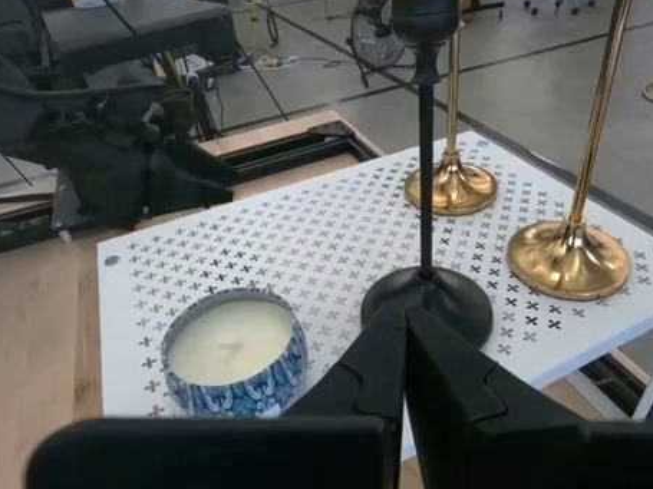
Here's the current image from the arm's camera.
- Tell me the distance between the camera and the spot at (99, 286). (in m)
= 0.30
- What is the Euclidean distance between the spot at (23, 215) and the spot at (99, 286)? (in m)
= 0.45
- Depth-wise, which is further back, the spot at (145, 396) or the spot at (214, 214)?
= spot at (214, 214)
- What is the distance between the camera and the spot at (227, 301)? (in m)
= 0.22
